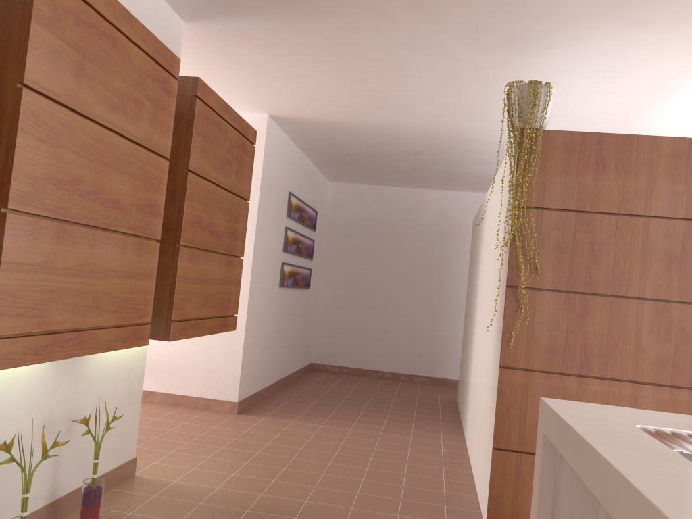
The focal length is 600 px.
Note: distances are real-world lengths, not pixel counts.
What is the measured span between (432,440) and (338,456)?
1003mm

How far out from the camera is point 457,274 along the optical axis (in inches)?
302

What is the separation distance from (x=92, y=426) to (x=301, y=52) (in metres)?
2.36

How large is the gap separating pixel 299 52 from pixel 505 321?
6.54ft

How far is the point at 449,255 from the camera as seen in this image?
303 inches

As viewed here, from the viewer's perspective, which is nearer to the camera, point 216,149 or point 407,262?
point 216,149

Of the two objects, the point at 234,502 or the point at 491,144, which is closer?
the point at 234,502

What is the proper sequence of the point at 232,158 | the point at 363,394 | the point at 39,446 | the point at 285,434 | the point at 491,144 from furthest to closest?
the point at 363,394, the point at 491,144, the point at 285,434, the point at 232,158, the point at 39,446

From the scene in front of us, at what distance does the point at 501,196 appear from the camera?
12.1 ft

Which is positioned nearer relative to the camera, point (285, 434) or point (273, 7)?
point (273, 7)

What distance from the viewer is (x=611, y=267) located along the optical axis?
2.91m

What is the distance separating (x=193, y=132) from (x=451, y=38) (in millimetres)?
1483

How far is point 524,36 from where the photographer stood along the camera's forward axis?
3099 millimetres

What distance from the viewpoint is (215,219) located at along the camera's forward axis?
3.07 meters

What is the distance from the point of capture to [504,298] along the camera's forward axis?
3.02 metres

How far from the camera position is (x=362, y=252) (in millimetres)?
7859

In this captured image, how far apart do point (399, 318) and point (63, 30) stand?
634 centimetres

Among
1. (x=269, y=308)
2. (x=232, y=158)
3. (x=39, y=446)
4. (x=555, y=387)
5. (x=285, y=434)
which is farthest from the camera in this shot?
(x=269, y=308)

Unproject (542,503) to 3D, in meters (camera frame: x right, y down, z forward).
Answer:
(0.65, 0.80, 1.97)

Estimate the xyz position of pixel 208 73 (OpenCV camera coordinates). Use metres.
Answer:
(-0.95, -1.29, 4.15)

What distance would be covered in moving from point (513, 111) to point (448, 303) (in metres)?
4.82

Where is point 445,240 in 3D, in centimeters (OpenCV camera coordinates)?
(127, -24, 771)

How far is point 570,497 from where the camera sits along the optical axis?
174cm
